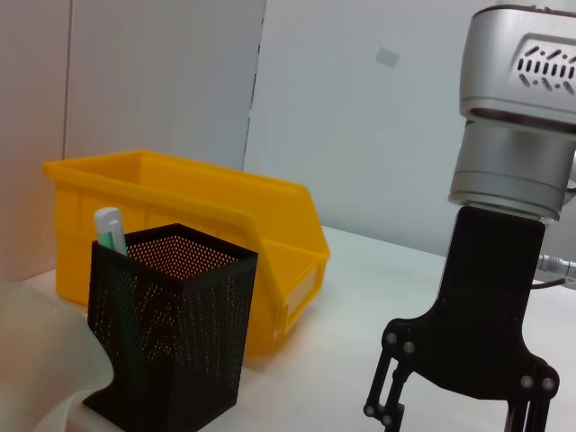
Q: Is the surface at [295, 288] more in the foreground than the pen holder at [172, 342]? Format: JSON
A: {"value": false}
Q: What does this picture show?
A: A robot arm with a black gripper reaches down over a white surface, next to a black mesh pen holder and a yellow plastic bin.
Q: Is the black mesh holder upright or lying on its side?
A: It is standing upright.
